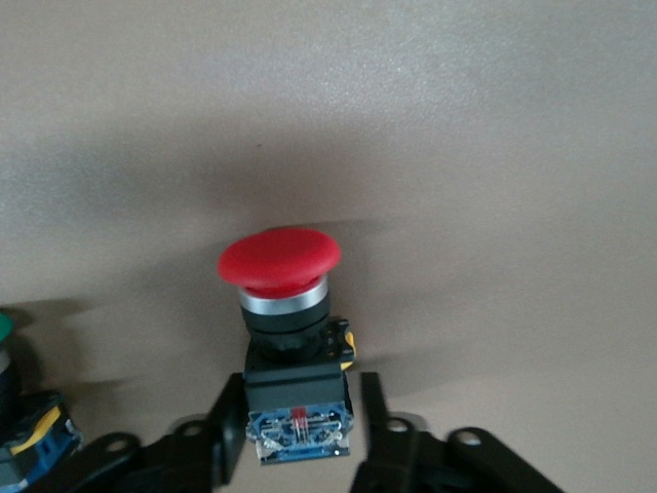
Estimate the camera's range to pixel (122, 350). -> 0.150 m
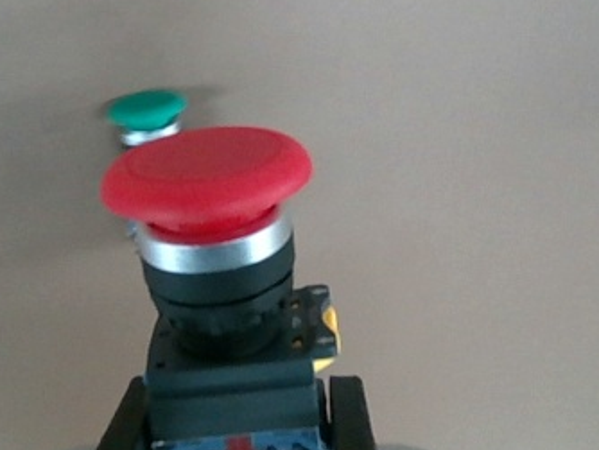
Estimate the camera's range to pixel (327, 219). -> 0.388 m
